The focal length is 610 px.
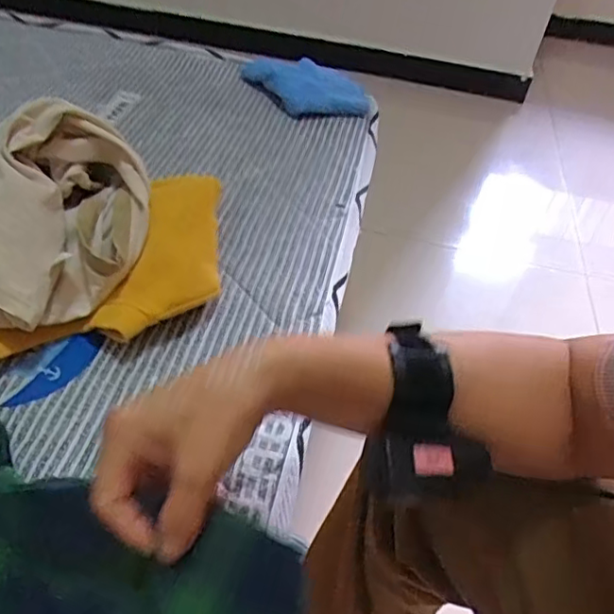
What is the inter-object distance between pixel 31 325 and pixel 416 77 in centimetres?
182.0

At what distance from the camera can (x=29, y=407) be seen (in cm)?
42.7

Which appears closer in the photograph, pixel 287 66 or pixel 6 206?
pixel 6 206

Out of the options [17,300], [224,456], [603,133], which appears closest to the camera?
[224,456]

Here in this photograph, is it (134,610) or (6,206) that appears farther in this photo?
(6,206)

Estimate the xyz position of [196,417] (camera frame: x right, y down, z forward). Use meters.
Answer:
(-0.055, 0.055, 0.302)

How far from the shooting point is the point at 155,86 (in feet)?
2.562

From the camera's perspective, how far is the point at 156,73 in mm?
814

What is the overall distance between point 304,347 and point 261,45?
76.52 inches

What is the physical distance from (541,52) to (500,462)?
202.8 cm

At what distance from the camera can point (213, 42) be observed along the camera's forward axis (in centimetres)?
209.0

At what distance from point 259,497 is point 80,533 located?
0.378ft

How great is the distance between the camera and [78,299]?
18.35 inches

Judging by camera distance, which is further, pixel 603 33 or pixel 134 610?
pixel 603 33

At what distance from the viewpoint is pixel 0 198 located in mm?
429

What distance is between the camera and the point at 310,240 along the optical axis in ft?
1.919

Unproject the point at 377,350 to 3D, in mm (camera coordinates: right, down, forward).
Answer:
(40, 25, 350)

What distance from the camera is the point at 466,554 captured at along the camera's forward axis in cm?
43.6

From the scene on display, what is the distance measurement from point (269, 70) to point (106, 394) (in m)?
0.546

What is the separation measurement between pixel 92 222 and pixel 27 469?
191 millimetres

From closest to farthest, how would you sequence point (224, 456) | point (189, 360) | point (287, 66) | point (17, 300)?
1. point (224, 456)
2. point (17, 300)
3. point (189, 360)
4. point (287, 66)

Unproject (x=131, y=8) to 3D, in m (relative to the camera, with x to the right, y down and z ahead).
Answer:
(-0.615, -1.050, 2.097)

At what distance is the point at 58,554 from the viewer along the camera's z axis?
333mm
